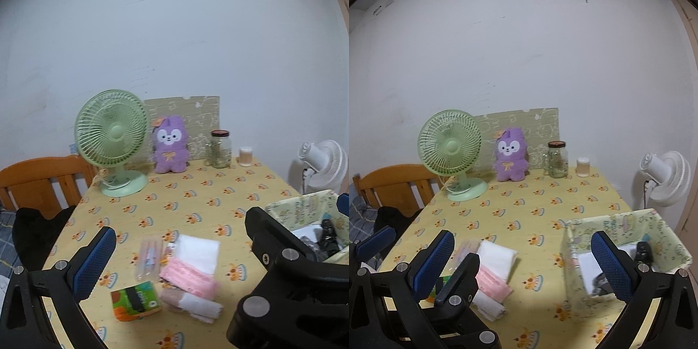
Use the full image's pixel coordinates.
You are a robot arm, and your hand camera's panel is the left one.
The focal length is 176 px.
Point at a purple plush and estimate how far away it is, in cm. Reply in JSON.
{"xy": [169, 148], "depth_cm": 63.5}
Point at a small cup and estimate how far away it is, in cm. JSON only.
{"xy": [245, 157], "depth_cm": 67.6}
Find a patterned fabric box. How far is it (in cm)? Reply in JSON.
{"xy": [314, 207], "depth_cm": 30.3}
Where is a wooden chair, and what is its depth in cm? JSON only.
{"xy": [41, 179], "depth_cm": 65.9}
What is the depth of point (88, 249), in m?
0.080
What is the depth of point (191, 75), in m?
0.623
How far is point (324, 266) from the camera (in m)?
0.043
